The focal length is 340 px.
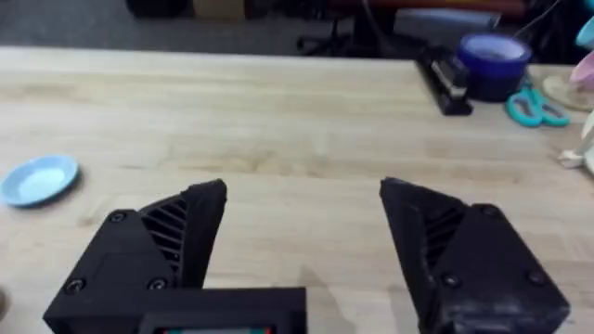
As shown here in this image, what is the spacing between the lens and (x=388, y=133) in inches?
18.30

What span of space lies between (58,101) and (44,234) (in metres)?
0.271

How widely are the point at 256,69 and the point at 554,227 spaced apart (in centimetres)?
48.3

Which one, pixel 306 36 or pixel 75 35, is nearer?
pixel 306 36

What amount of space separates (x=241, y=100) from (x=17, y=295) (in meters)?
0.350

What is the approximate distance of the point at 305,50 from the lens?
2644 millimetres

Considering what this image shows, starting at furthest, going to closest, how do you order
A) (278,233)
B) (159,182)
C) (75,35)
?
(75,35) > (159,182) > (278,233)

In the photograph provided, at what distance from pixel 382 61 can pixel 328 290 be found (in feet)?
1.504

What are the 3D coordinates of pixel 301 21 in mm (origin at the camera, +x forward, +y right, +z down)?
(3111, 2, -1288)

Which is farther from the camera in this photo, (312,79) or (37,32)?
(37,32)

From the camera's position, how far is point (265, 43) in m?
2.769

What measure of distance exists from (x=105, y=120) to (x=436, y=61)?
0.513 m

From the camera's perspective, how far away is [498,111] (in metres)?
0.503

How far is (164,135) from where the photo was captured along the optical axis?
46.2 centimetres

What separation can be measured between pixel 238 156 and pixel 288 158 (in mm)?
63

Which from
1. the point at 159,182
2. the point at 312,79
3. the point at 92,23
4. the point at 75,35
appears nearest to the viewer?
the point at 159,182

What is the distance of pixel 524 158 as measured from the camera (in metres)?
0.428

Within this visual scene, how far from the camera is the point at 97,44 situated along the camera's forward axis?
2.780m

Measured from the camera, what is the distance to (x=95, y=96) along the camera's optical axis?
534mm

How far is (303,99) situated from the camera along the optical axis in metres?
0.529

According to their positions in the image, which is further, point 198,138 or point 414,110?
point 414,110

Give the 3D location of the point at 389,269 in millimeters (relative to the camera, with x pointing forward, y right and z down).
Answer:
(315, 82, 100)

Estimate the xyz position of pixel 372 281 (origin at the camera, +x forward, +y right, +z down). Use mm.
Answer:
(306, 65, 108)
